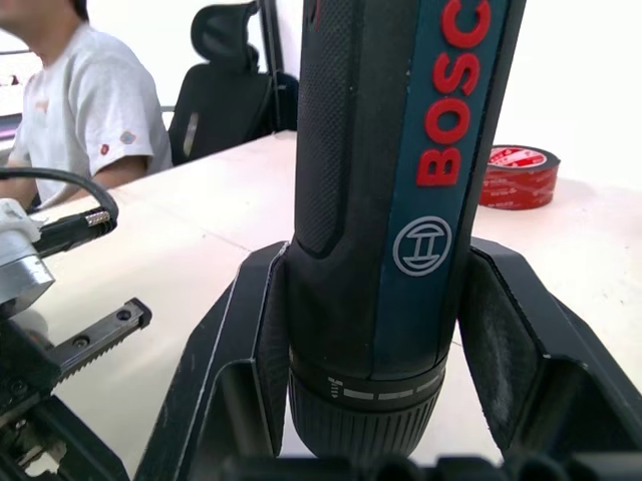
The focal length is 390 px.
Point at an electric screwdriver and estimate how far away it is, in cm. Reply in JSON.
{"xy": [404, 77], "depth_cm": 5.8}
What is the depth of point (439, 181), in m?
0.065
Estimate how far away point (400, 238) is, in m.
0.067
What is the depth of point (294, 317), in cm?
8.2
